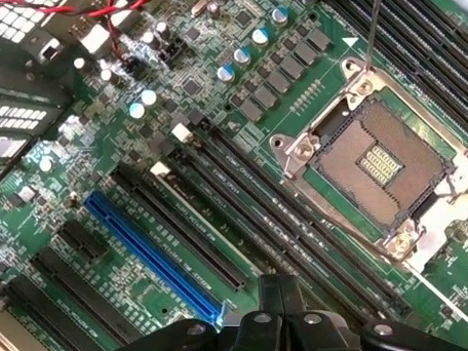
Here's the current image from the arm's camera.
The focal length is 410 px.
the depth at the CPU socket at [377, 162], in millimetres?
That's 215 millimetres.

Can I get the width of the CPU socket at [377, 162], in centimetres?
Around 8.8 centimetres across.

